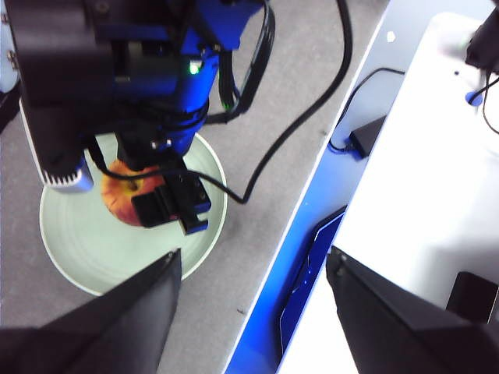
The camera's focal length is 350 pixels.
Query: If the camera image were accidentally flipped horizontally once, which side of the gripper would the apple at [117, 192] be on, right or left?
Result: right
Query: I want to add a text label beside the apple at [117, 192] on its side away from the gripper. Should it go to the left or right of the apple at [117, 192]?
Result: left
